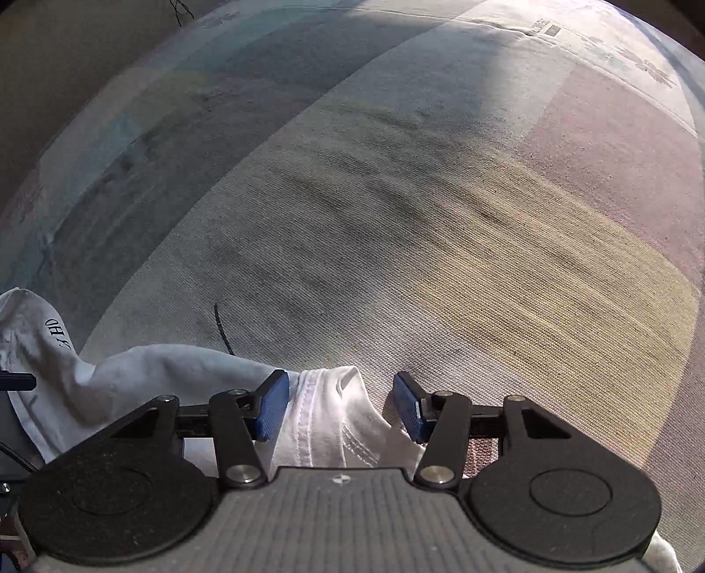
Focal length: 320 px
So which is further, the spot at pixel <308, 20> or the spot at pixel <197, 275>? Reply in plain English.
Farther: the spot at pixel <308, 20>
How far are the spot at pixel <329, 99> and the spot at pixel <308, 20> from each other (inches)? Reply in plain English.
Around 12.5 inches, point to point.
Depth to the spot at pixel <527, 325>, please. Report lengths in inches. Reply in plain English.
6.1 inches.
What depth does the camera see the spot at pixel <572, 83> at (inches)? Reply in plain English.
Looks like 9.0 inches.
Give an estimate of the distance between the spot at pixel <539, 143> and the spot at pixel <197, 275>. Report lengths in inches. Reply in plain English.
My estimate is 10.7 inches.
